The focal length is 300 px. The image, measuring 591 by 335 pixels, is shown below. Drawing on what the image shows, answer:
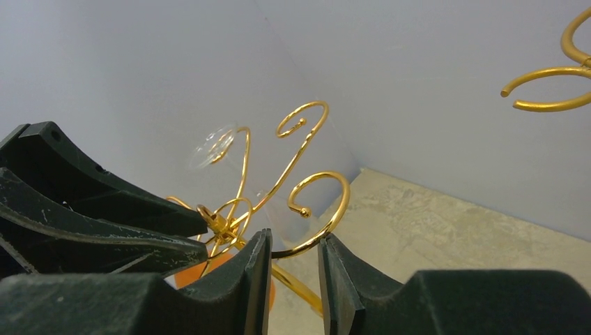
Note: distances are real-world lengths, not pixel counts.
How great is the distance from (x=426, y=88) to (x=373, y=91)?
0.346 feet

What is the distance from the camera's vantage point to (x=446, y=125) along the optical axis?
421mm

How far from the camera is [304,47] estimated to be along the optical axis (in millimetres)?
540

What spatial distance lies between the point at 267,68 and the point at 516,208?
47.3cm

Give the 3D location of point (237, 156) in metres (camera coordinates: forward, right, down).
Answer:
(0.595, -0.125, -0.028)

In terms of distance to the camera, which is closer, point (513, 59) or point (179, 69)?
point (513, 59)

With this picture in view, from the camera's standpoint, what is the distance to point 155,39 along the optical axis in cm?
48.2

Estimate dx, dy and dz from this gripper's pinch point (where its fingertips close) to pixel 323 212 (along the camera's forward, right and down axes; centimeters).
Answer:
(55.7, 5.5, 6.1)

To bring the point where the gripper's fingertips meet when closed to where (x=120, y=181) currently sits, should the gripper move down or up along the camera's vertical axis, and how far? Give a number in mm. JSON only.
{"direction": "up", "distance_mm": 28}

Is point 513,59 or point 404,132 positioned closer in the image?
point 513,59

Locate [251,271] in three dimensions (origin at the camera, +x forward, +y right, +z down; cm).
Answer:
(8.7, -1.4, 2.9)

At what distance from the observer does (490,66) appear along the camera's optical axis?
314 mm

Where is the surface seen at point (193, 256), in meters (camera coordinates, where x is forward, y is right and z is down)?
(0.199, -0.071, 0.057)

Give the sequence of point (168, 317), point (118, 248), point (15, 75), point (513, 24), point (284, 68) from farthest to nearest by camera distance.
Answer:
1. point (284, 68)
2. point (15, 75)
3. point (513, 24)
4. point (118, 248)
5. point (168, 317)

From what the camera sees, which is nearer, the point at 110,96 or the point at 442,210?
the point at 110,96

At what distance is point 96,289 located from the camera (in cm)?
3.2

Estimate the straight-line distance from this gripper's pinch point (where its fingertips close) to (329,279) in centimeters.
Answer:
3.8

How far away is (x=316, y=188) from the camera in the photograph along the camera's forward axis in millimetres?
712

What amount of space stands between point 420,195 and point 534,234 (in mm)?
190

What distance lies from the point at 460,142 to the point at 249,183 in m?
0.391

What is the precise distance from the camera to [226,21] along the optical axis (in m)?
0.525

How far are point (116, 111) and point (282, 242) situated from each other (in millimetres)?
415

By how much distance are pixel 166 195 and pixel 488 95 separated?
20.39 inches

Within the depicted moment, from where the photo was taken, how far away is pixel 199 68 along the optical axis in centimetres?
52.4

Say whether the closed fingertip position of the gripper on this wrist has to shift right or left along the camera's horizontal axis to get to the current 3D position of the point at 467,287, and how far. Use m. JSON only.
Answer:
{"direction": "right", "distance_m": 0.020}

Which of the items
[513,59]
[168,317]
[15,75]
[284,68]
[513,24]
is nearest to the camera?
[168,317]

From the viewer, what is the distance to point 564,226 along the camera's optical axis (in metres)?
0.382
